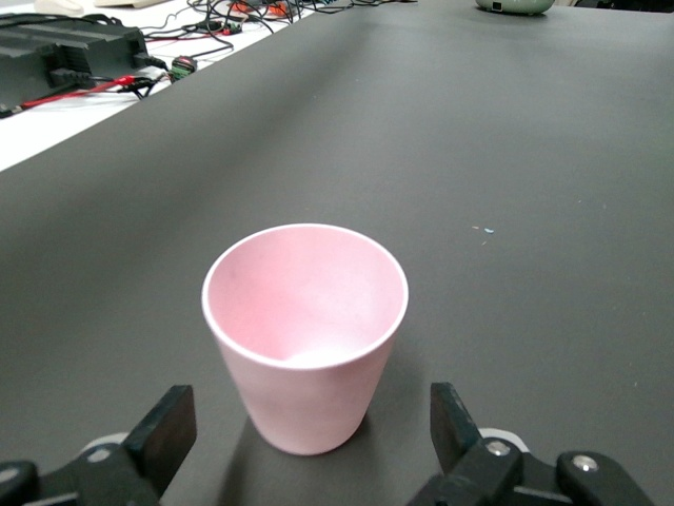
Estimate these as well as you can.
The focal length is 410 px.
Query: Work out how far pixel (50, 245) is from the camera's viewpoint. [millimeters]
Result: about 293 millimeters
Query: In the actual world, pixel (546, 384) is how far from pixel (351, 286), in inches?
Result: about 4.9 inches
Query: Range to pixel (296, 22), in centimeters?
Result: about 100.2 centimeters
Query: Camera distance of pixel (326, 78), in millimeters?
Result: about 636 millimeters
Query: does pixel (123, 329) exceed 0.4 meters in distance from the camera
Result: nope
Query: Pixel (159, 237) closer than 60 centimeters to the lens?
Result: yep
